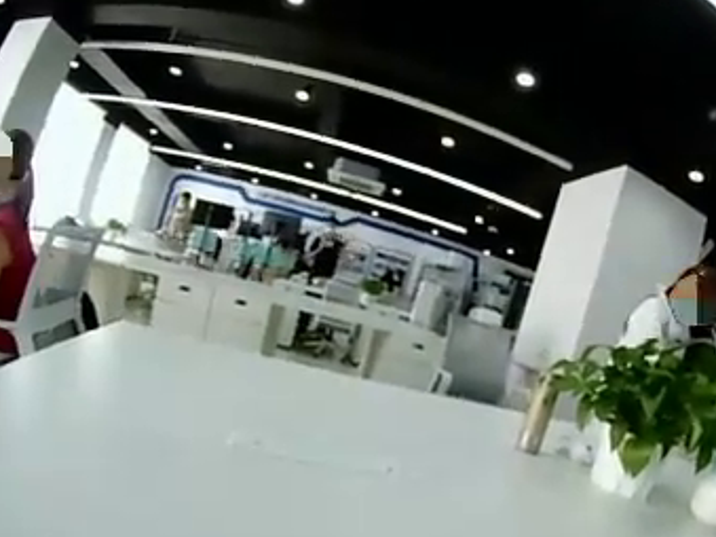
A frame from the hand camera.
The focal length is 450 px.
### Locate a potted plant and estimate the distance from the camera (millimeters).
x=653, y=400, 570 mm

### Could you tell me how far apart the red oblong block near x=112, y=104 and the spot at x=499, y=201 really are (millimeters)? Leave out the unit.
Not in the image.

